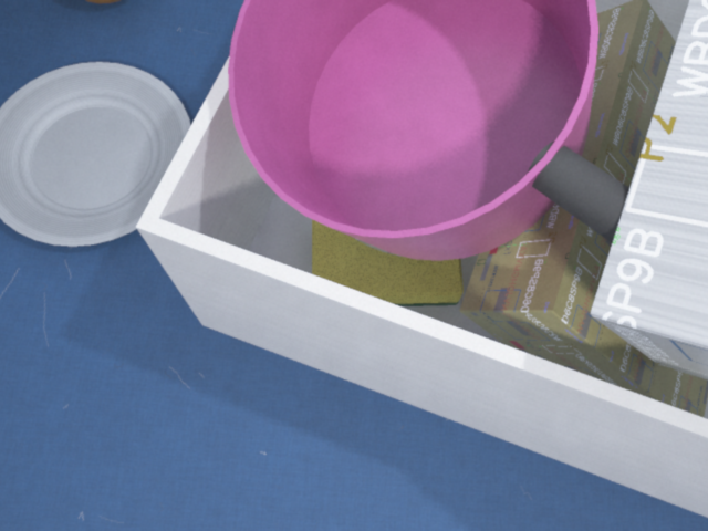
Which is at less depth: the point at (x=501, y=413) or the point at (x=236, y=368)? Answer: point at (x=501, y=413)
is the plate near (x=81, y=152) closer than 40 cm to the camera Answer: No.
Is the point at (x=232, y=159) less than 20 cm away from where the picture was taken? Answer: No.
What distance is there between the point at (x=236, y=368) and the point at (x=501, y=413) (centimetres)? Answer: 18.7
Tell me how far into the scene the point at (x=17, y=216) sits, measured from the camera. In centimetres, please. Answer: 51.4
